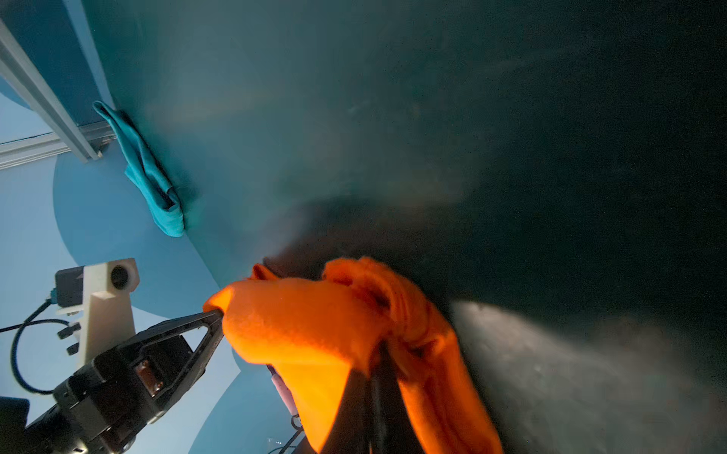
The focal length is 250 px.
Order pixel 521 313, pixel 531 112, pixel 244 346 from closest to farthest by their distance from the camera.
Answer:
pixel 531 112
pixel 521 313
pixel 244 346

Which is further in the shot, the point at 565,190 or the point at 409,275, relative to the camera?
the point at 409,275

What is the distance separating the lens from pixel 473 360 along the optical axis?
9.3 centimetres

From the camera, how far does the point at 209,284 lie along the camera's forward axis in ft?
2.28

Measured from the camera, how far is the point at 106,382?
0.648 ft

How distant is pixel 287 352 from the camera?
0.339 feet

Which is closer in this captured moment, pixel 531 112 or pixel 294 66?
pixel 531 112

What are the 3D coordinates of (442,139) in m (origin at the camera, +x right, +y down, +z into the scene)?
(0.020, -0.017, 0.064)

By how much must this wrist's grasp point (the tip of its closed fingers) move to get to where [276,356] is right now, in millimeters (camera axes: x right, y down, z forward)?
(-36, 7, 15)

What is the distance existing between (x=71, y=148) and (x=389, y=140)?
0.73m

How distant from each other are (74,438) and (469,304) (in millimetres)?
281

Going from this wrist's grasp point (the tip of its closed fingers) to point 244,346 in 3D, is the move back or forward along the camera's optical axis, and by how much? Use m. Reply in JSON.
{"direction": "forward", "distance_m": 0.026}

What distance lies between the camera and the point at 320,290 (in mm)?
105

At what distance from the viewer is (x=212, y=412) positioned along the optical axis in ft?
2.29

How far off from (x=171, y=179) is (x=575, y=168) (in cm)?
47.6

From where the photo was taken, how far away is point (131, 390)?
20.3 centimetres

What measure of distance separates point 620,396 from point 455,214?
57mm

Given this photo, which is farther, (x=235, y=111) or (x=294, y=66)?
(x=235, y=111)

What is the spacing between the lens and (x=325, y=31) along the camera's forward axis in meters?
0.07

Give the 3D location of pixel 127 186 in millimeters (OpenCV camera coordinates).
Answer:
(-558, -60, 602)

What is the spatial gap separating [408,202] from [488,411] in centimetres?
8.7

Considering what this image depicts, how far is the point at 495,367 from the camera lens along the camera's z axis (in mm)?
87

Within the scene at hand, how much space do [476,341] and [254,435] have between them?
3.171ft

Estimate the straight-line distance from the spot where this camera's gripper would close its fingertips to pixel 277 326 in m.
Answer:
0.04

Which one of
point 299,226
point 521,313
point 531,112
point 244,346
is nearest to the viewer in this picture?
point 531,112

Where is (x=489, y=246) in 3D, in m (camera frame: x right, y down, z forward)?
(0.034, 0.008, 0.068)

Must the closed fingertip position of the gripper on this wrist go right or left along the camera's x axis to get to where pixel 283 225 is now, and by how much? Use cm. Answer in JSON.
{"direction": "left", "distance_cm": 4.9}
